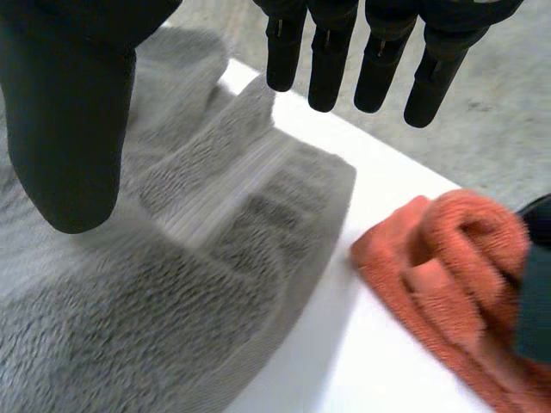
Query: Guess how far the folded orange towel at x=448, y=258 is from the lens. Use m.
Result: roughly 0.185 m
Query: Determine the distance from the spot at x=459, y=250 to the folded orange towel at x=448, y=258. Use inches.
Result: roughly 0.3 in
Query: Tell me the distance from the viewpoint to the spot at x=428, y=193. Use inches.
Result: roughly 16.9 in
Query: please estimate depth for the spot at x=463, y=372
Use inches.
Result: roughly 7.0 in
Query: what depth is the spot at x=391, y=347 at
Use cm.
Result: roughly 18.2 cm
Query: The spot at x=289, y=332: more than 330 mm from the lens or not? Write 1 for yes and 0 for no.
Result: 0
